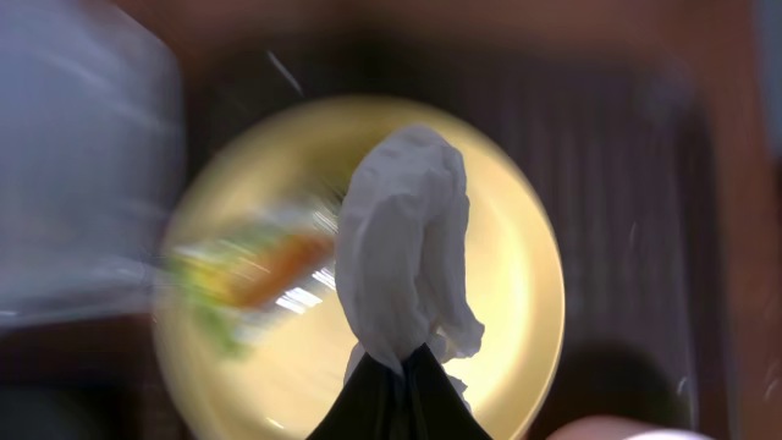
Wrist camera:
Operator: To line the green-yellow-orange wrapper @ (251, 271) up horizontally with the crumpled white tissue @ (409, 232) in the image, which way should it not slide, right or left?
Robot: left
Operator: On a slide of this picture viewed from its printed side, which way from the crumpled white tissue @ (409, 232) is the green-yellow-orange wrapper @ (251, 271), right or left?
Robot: left
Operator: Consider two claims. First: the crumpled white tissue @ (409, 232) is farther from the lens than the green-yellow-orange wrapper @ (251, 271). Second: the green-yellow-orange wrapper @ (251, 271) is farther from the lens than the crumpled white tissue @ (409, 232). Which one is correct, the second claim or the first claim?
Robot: the second claim
